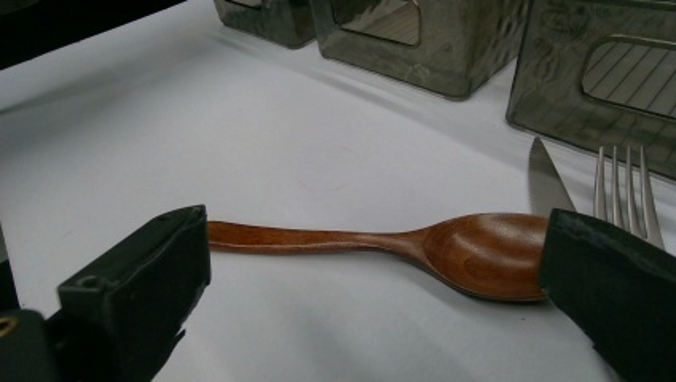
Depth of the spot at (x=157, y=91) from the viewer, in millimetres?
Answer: 326 mm
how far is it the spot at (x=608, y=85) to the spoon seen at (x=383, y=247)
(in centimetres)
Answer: 19.2 cm
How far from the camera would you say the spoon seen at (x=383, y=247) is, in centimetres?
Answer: 15.6 cm
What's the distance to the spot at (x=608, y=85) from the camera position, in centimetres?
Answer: 22.2 cm
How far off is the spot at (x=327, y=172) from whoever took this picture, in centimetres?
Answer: 20.8 cm
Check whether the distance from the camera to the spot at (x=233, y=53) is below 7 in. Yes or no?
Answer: No
